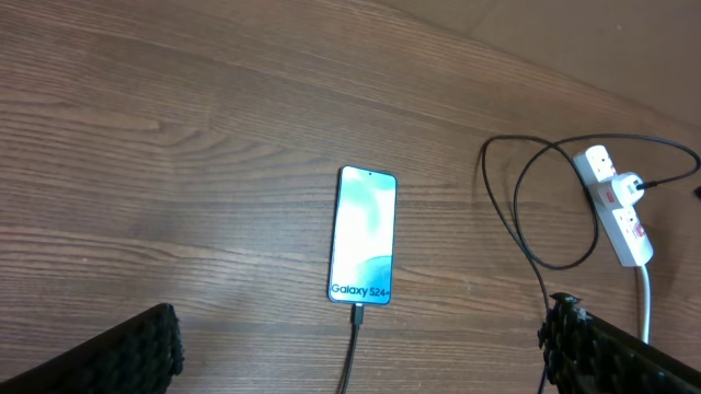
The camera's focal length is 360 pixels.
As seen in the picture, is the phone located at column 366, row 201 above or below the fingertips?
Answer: above
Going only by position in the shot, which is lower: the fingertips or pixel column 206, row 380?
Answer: pixel column 206, row 380
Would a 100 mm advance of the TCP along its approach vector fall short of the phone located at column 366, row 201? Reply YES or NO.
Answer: YES
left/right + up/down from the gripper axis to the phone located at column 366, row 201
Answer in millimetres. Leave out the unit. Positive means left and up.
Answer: -18, -121
